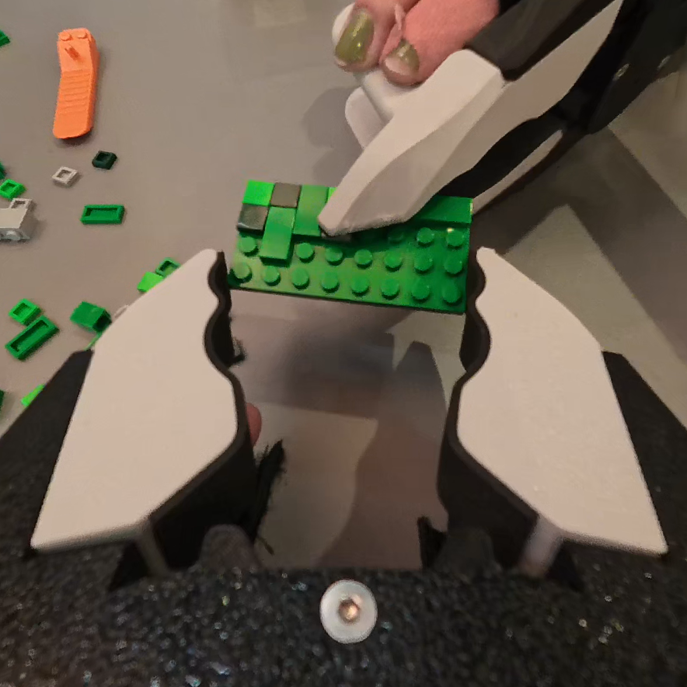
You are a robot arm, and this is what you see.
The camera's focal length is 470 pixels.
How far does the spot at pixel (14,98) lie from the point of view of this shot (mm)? 221 millimeters.
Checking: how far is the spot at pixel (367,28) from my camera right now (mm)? 113 millimeters.
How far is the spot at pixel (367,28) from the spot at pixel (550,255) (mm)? 115 millimeters.
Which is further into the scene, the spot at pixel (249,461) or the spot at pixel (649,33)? The spot at pixel (649,33).
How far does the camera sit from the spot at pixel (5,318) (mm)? 176 millimeters.
